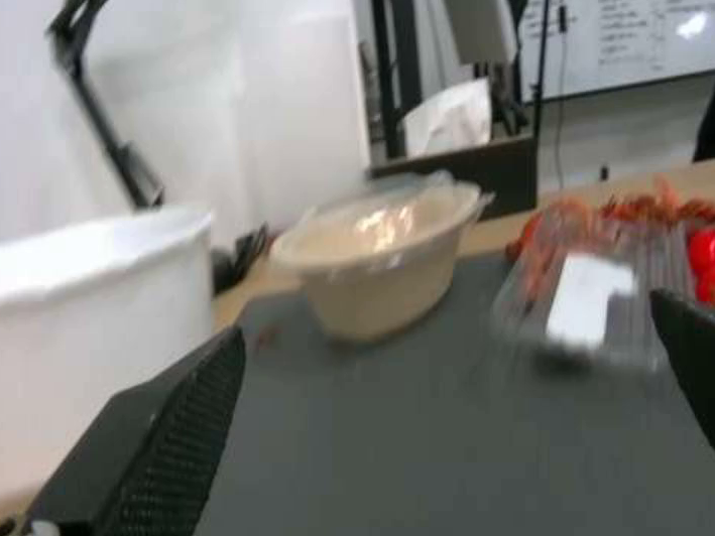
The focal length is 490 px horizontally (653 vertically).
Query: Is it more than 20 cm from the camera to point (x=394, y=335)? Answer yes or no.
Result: Yes.
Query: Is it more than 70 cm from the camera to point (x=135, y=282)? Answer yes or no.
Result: No.
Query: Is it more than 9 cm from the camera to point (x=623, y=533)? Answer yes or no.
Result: Yes.
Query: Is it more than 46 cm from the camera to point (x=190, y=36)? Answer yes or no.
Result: Yes.
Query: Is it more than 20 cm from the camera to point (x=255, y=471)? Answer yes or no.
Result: Yes.
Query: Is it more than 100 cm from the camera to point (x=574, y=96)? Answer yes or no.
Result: Yes.
